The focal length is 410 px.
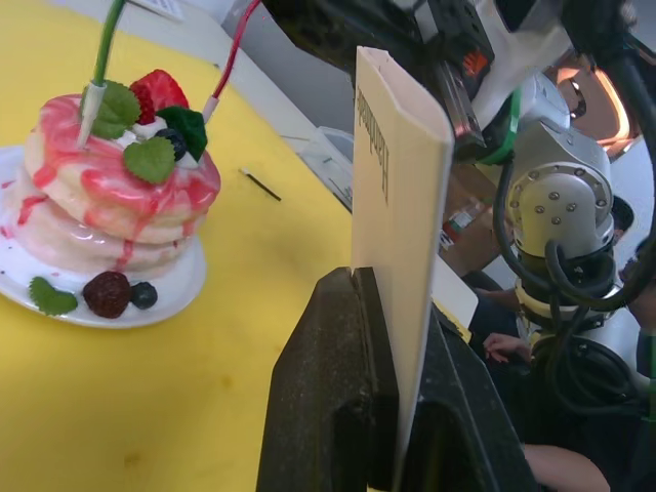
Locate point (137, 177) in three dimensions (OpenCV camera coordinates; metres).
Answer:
(-0.075, -0.028, 0.157)

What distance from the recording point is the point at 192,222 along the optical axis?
18.7 cm

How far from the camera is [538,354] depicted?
0.316 meters

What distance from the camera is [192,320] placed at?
0.212 m

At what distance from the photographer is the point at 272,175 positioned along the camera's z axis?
0.423m

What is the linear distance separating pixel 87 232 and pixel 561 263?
0.877 ft

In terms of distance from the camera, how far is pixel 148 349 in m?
0.183

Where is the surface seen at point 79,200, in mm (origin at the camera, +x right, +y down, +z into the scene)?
(-96, -18, 153)

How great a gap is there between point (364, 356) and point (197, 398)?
146 mm

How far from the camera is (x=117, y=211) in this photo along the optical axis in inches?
6.20

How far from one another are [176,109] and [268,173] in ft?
0.799

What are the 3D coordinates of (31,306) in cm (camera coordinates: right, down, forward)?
(-11.3, 2.2, 15.2)

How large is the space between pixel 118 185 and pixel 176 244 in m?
0.048

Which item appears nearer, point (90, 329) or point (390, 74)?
point (390, 74)

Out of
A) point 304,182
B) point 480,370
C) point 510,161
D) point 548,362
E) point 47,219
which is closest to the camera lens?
point 480,370

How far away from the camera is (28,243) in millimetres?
162

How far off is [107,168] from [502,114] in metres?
0.181

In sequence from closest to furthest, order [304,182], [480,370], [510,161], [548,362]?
[480,370] → [510,161] → [548,362] → [304,182]

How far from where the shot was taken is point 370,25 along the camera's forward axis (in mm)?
152

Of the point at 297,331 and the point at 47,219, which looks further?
the point at 47,219

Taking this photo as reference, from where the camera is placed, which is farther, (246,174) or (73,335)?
(246,174)

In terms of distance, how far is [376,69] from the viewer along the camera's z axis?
0.076 m

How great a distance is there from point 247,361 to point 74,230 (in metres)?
0.107
